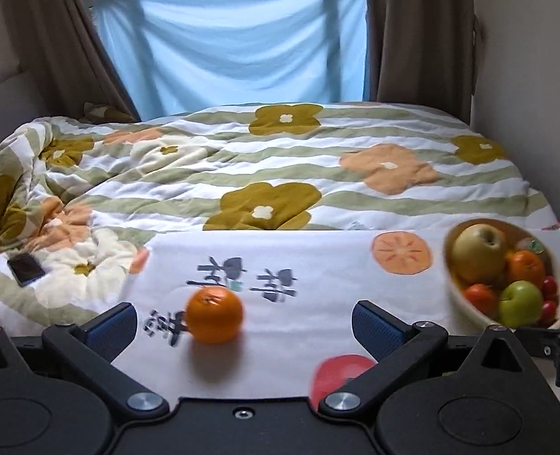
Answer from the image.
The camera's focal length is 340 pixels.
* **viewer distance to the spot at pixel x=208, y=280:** 40.7 cm.
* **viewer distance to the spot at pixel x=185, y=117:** 129.2 cm.
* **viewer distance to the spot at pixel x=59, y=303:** 59.4 cm.
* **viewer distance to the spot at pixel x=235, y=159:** 105.9 cm.
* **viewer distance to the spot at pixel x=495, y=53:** 107.1 cm.
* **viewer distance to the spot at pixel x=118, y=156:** 106.9 cm.
